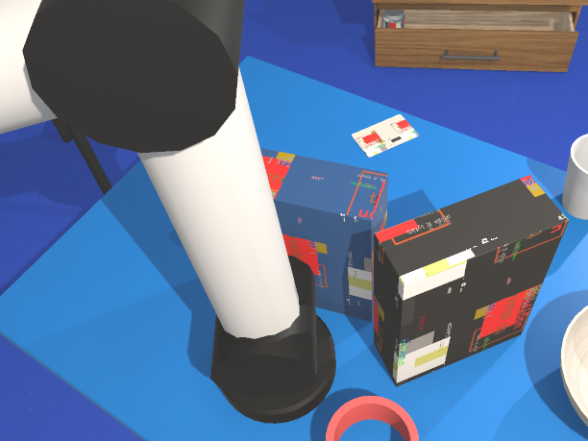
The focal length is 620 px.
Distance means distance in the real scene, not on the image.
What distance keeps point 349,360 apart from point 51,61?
0.513 metres

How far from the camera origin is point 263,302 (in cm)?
53.0

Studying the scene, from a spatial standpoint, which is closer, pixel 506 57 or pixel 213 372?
pixel 213 372

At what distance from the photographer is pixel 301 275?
635mm

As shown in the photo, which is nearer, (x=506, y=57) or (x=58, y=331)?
(x=58, y=331)

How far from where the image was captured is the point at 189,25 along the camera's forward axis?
0.284 m

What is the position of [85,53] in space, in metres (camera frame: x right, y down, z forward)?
(-0.100, -0.080, 0.297)

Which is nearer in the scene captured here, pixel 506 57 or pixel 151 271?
pixel 151 271

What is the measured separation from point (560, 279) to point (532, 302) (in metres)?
0.126

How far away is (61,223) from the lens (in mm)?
1680

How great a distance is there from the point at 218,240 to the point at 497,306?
1.048 feet

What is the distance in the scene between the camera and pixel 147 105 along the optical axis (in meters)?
0.323

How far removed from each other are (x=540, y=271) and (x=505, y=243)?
3.66 inches

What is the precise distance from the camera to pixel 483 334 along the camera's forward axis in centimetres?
66.9

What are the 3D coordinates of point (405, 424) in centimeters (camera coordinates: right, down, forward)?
(11.2, 20.4, 61.8)

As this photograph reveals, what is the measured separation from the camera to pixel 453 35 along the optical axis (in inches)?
70.19

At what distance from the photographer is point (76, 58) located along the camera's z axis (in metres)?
0.299
